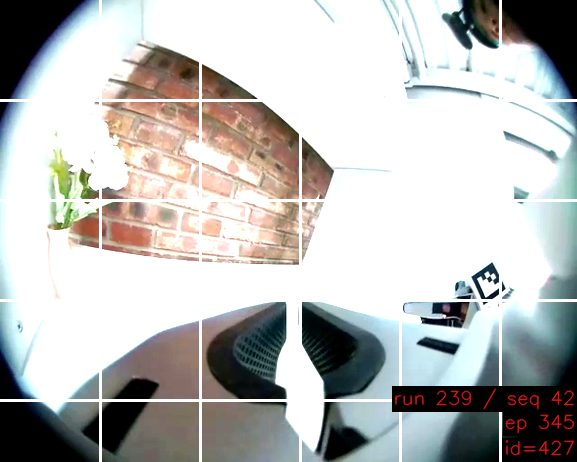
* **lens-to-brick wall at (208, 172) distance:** 31 cm.
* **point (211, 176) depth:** 31 cm.
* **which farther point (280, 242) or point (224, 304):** Point (280, 242).
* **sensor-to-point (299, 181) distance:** 53 cm.
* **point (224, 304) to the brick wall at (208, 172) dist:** 36 cm.
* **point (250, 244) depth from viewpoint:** 46 cm.
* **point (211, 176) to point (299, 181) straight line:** 33 cm.
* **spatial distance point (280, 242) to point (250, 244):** 14 cm.
